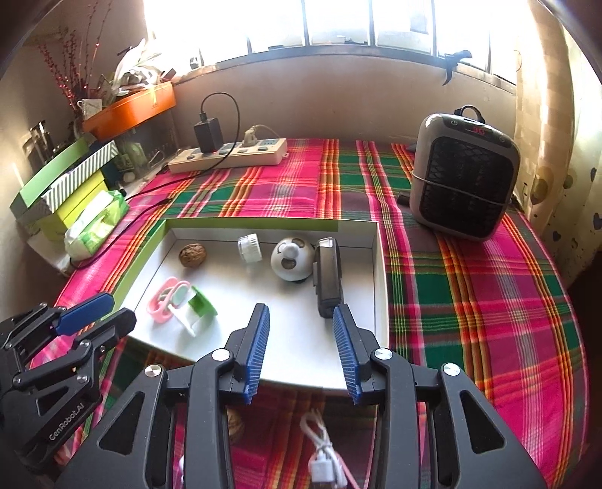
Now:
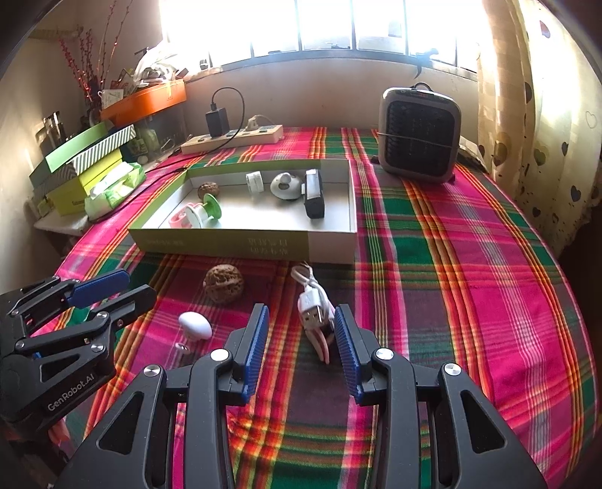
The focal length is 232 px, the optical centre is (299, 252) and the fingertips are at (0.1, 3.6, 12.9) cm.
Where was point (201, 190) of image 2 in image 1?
[183, 258]
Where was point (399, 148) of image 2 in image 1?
[440, 199]
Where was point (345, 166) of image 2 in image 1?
[370, 230]
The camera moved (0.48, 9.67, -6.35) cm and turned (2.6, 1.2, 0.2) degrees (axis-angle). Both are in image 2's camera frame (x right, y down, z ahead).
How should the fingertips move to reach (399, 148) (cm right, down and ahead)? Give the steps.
Match in image 1: (440, 199)
Lens distortion: too large to triangulate
Depth ≈ 27.4 cm
Right of the camera ≈ 13.7 cm
Down from the camera ≈ -14.3 cm
Offset = (right, down, depth) - fingertips = (13.7, -14.3, 27.4) - (0.1, 3.6, 12.9) = (13.6, -17.9, 14.5) cm
Would closing now pinch that exact spot? no
